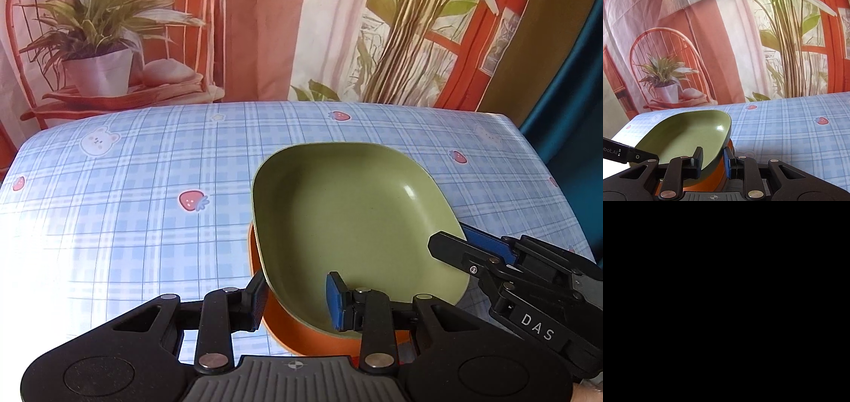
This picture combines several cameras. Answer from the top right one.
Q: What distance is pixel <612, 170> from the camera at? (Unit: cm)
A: 29.2 cm
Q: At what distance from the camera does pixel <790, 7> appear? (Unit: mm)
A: 322 mm
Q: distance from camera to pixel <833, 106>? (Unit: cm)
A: 29.0 cm
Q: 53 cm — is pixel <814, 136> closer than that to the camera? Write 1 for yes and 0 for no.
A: 1
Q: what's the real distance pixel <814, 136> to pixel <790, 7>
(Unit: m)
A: 0.326 m
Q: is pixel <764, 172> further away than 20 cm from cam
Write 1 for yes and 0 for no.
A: 0
